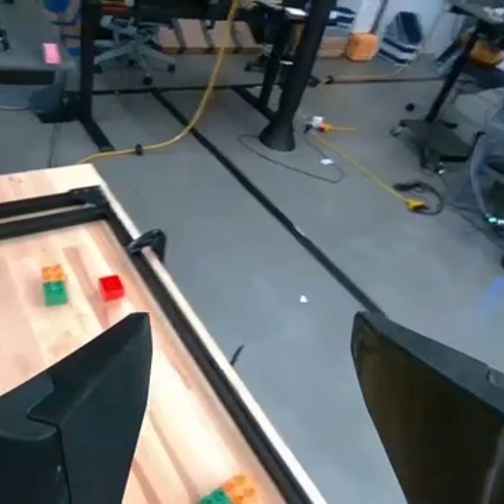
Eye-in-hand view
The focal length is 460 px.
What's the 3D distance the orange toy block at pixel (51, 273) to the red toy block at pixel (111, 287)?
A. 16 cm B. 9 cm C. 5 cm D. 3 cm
B
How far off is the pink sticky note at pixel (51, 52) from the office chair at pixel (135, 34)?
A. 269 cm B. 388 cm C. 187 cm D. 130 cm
A
